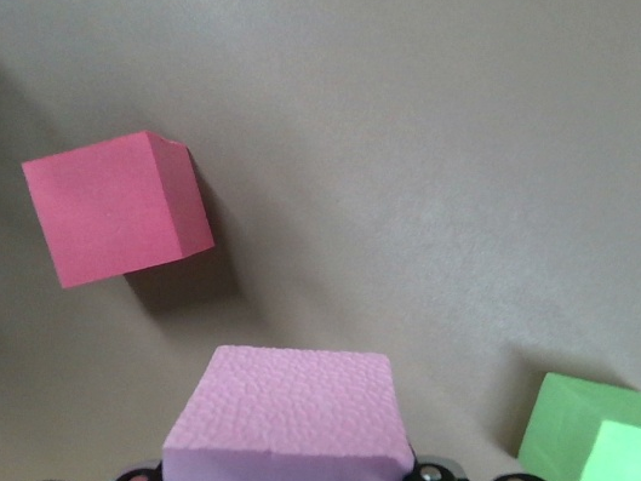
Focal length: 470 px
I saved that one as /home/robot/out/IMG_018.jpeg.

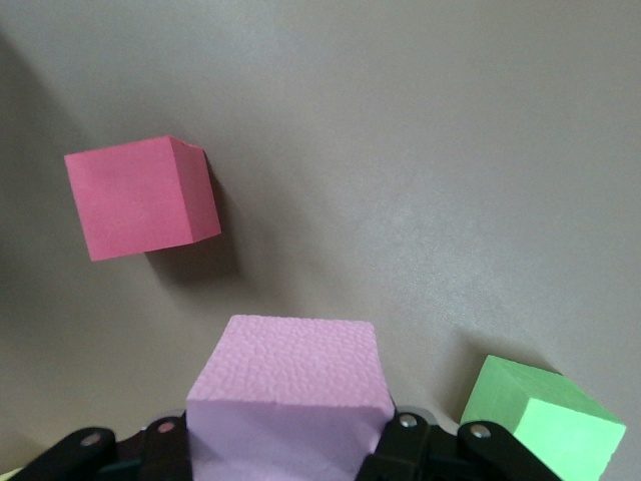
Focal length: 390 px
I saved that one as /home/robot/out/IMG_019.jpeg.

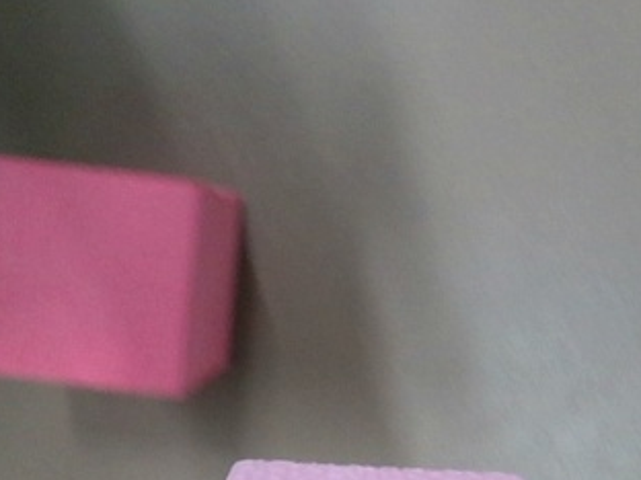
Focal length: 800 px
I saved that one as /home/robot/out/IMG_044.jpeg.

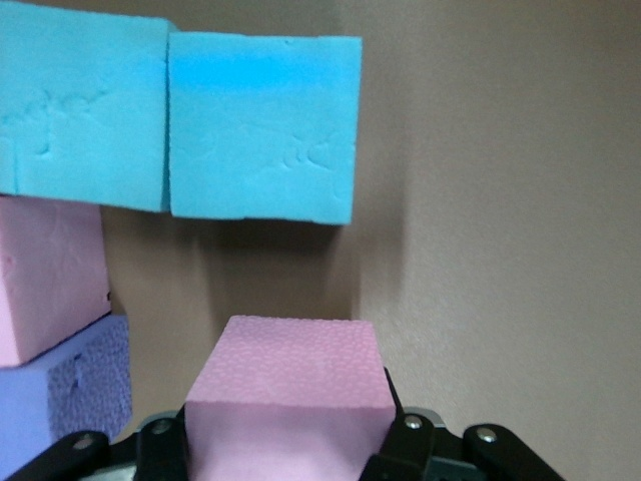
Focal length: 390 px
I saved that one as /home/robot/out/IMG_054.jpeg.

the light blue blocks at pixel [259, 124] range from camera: 12 cm
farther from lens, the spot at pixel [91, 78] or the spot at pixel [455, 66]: the spot at pixel [455, 66]
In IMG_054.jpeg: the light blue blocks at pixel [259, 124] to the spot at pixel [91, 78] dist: 6 cm
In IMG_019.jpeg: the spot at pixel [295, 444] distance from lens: 12 cm
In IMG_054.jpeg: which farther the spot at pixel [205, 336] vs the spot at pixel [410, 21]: the spot at pixel [205, 336]
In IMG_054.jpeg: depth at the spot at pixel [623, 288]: 19 cm
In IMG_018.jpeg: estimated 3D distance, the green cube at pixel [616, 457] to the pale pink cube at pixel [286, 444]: 19 cm
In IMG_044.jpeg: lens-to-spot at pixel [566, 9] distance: 27 cm
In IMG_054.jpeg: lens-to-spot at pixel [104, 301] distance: 20 cm
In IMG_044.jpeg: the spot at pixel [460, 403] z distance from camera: 27 cm
